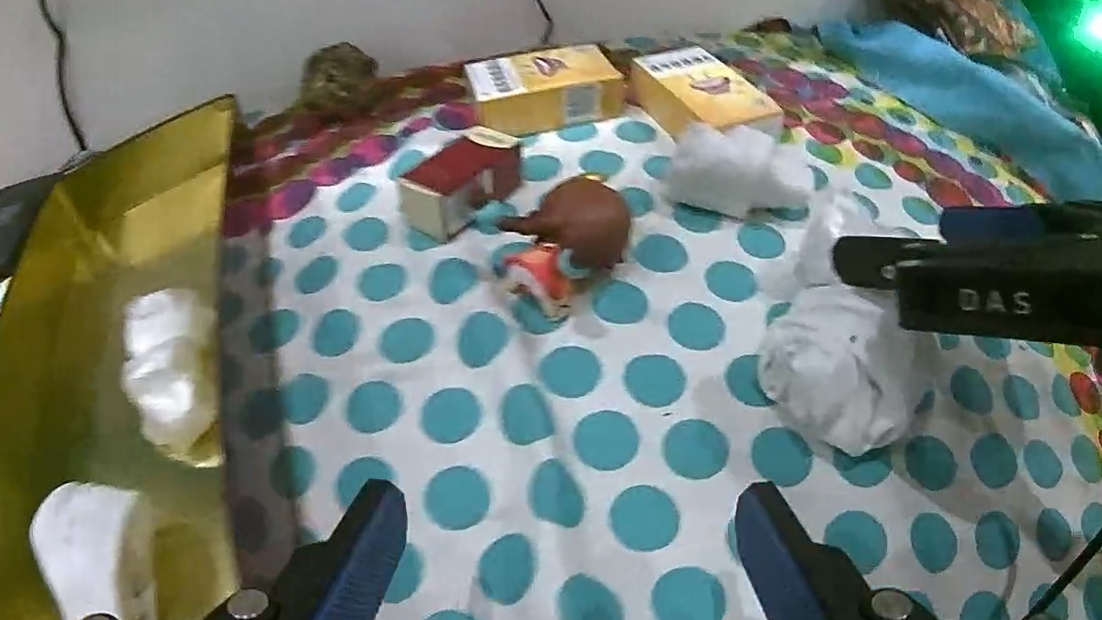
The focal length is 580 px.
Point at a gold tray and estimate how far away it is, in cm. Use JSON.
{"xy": [128, 227], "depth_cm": 29.1}
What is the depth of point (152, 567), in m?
0.154
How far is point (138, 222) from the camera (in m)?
0.292
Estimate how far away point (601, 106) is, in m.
0.322
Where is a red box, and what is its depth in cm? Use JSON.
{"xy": [476, 167], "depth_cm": 25.8}
